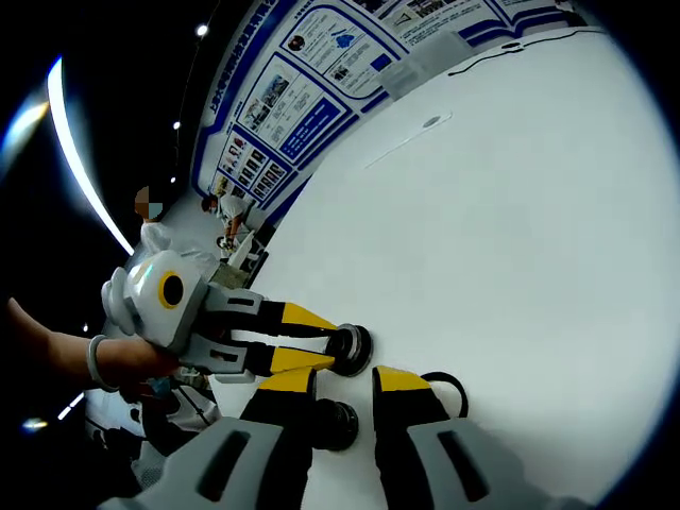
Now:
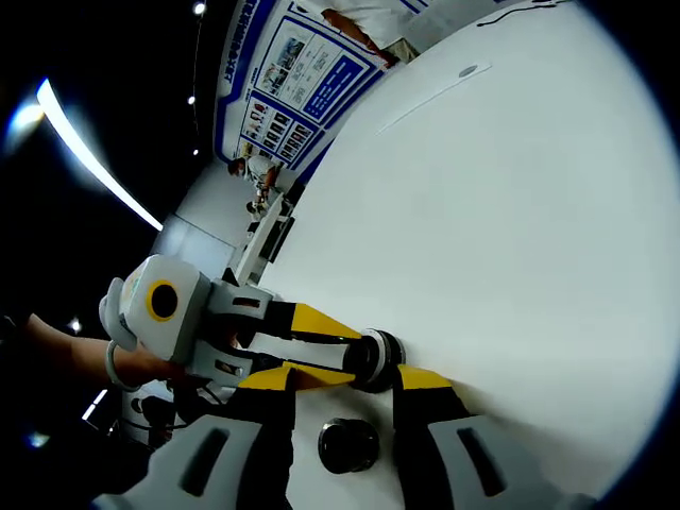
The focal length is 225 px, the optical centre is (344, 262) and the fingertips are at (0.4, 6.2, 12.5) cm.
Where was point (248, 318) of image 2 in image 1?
[242, 314]
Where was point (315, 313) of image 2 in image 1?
[301, 310]
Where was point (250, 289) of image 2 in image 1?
[242, 291]
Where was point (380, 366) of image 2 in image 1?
[353, 351]
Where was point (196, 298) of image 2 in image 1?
[196, 293]
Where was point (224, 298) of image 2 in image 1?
[220, 298]
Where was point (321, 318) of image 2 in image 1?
[306, 313]
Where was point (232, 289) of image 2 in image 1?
[226, 291]
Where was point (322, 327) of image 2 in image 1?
[307, 320]
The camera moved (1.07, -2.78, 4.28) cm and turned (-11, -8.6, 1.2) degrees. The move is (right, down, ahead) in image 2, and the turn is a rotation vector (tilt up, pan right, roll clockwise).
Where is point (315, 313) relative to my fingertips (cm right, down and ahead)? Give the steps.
Match in image 1: (301, 310)
Lens distortion: small
Without the rotation = (301, 310) rotated by (11, 8.6, -1.2) degrees = (336, 266)
Parallax in y = 266 - 313 = -47 px
Pixels from centre = 266 - 262 = 4 px
Depth = (focal length * move down - pixels from centre * move ahead) / parallax = (225 * (-2.78) - 4 * 4.28) / (-47) = (-625.5 - 17.12) / (-47) = -642.62 / (-47) = 13.7 cm
Right of the camera = (x - centre x) * depth / focal length = (315 - 344) * 13.7 / 225 = -1.8 cm
Down from the camera = (y - centre y) * depth / focal length = (313 - 262) * 13.7 / 225 = 3.1 cm
Offset = (right, down, depth) - fingertips = (-1.8, 3.1, 13.7) - (0.4, 6.2, 12.5) = (-2.2, -3.1, 1.2) cm
Is that point where the fingertips would close? no
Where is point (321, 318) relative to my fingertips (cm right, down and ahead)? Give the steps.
Match in image 1: (306, 313)
Lens distortion: small
Without the rotation = (306, 313) rotated by (11, 8.6, -1.2) degrees = (341, 269)
Parallax in y = 269 - 318 = -49 px
Pixels from centre = 269 - 262 = 7 px
Depth = (focal length * move down - pixels from centre * move ahead) / parallax = (225 * (-2.78) - 7 * 4.28) / (-49) = (-625.5 - 29.96) / (-49) = -655.46 / (-49) = 13.4 cm
Right of the camera = (x - centre x) * depth / focal length = (321 - 344) * 13.4 / 225 = -1.4 cm
Down from the camera = (y - centre y) * depth / focal length = (318 - 262) * 13.4 / 225 = 3.3 cm
Offset = (right, down, depth) - fingertips = (-1.4, 3.3, 13.4) - (0.4, 6.2, 12.5) = (-1.8, -2.9, 0.9) cm
Is that point where the fingertips would close? no
